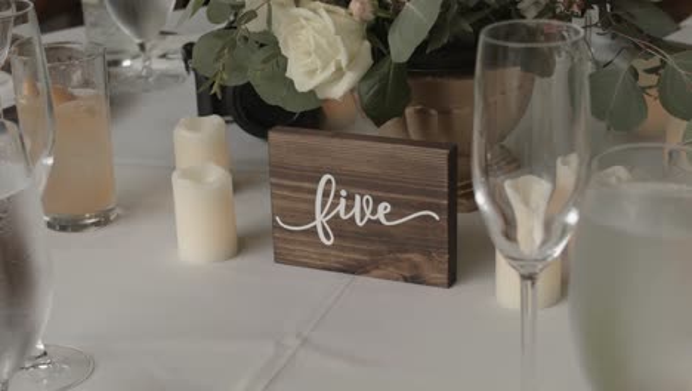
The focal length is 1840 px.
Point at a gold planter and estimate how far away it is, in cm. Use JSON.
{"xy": [456, 119], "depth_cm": 146.3}
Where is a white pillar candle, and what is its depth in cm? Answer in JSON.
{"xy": [204, 214], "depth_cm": 143.9}
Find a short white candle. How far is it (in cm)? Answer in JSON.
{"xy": [534, 233], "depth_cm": 115.9}
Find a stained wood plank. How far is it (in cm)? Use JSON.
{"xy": [376, 181], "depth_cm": 138.8}
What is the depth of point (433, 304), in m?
1.36
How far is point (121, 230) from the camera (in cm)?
151.3
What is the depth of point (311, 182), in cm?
141.7
